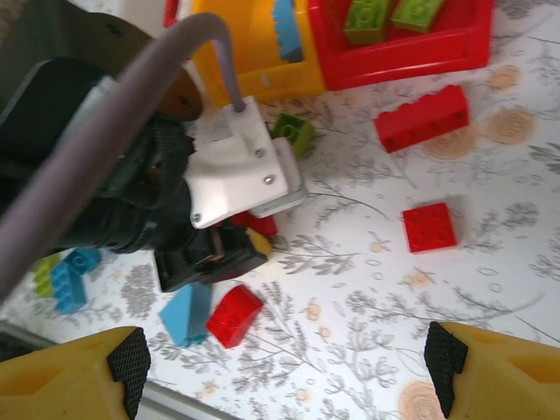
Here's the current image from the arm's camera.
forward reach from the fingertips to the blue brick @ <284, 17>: 29 cm
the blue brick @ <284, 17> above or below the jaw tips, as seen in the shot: above
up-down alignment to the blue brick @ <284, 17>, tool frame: up: 10 cm
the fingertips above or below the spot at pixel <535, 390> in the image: above
